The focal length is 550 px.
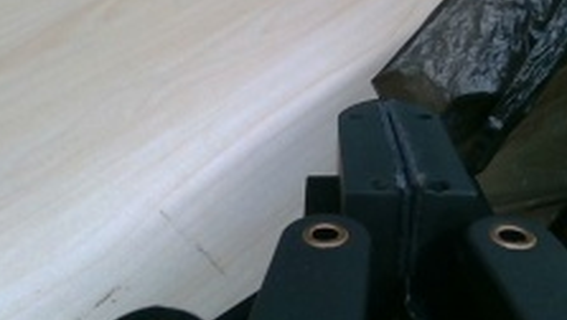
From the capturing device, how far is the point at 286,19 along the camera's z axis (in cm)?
35.6

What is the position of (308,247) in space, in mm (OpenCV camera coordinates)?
(3, 11, 71)

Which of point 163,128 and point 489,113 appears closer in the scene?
point 489,113

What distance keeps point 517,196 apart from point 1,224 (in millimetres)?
226

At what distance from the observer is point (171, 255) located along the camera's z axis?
266mm

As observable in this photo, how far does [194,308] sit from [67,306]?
53mm

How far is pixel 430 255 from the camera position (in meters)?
0.08

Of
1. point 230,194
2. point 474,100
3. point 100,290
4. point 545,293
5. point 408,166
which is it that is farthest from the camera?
point 230,194

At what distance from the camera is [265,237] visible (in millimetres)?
275

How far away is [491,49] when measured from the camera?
0.15 meters

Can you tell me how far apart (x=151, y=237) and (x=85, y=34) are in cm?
13.8

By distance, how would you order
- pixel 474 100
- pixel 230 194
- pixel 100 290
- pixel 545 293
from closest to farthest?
pixel 545 293 → pixel 474 100 → pixel 100 290 → pixel 230 194

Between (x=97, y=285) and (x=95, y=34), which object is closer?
(x=97, y=285)

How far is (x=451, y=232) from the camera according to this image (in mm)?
81

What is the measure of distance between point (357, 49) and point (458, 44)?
0.663 ft

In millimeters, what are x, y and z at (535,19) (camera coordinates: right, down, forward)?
(73, -41, 151)

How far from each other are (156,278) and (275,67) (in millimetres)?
141

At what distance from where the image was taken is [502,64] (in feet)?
0.48

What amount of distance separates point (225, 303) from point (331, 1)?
0.21m

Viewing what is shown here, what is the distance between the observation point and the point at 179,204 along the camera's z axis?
280 millimetres

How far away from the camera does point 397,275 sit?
0.08 m

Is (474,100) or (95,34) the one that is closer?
(474,100)

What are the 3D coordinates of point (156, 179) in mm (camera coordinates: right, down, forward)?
(-63, 9, 286)
